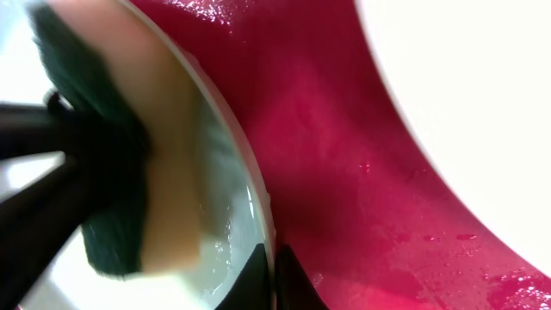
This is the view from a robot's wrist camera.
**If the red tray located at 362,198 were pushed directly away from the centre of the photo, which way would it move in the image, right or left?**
right

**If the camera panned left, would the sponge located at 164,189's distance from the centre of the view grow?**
no

